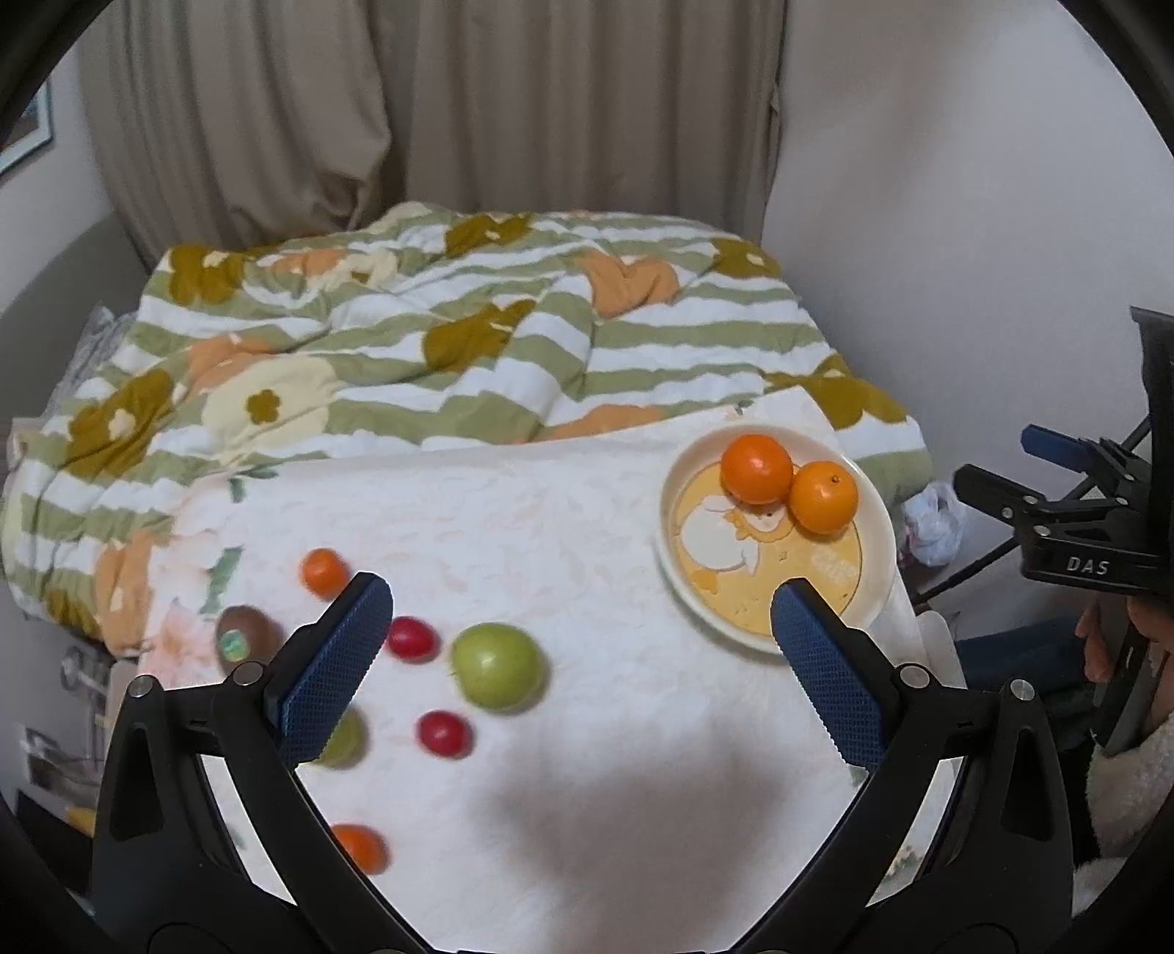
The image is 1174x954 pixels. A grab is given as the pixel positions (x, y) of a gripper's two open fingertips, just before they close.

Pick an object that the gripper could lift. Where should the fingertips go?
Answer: [[432, 691], [464, 778]]

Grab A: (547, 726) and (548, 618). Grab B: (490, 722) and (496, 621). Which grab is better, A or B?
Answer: B

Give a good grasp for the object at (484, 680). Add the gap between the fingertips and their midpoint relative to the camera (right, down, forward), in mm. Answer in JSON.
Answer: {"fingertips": [[450, 701], [550, 638]], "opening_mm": 75, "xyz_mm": [-51, 135, 249]}

